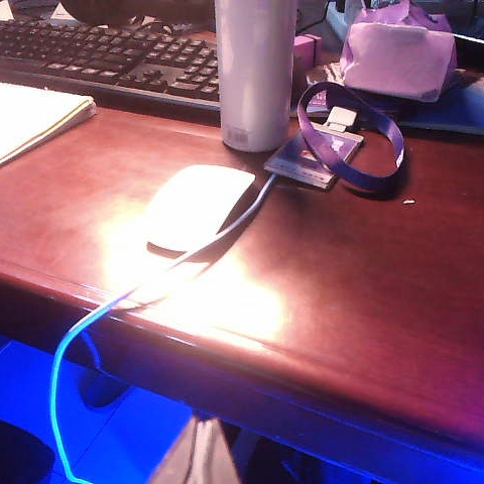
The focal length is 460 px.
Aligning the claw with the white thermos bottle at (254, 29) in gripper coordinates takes 1.1 cm right and 5.1 cm up.
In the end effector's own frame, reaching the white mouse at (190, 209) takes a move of 3.5 cm left, 5.8 cm down and 23.4 cm forward.
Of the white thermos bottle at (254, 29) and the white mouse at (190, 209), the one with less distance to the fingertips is the white mouse.
